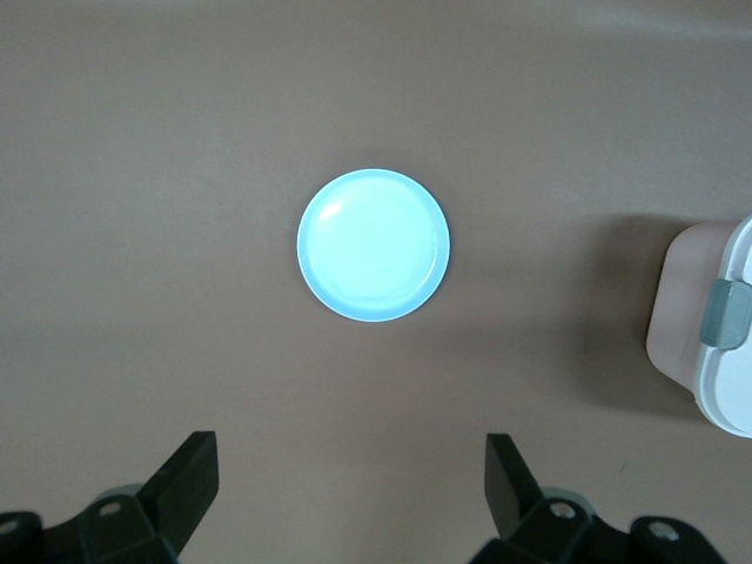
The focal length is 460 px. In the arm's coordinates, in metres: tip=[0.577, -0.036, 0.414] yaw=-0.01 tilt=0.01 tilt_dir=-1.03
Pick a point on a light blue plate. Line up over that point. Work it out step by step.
Light blue plate: pixel (374, 232)
Spot straight below the gripper: (369, 303)
Offset right in the image ≈ 0.007 m
Offset up in the image ≈ 0.090 m
Image right, in the arm's axes = (cos(yaw), sin(yaw)) = (cos(-0.01), sin(-0.01)) = (1.000, -0.010)
Image up, in the arm's axes = (-sin(yaw), cos(yaw)) = (0.010, 1.000)
Move = offset right * image right + offset up * image up = 0.007 * (1.000, -0.010) + 0.090 * (0.010, 1.000) = (0.008, 0.090) m
Target = tip + move = (0.577, -0.036) + (0.008, 0.090) = (0.585, 0.054) m
Length of the move = sqrt(0.008^2 + 0.090^2) = 0.090 m
Lined up before moving (within 0.02 m)? 0.090 >= 0.02, so no
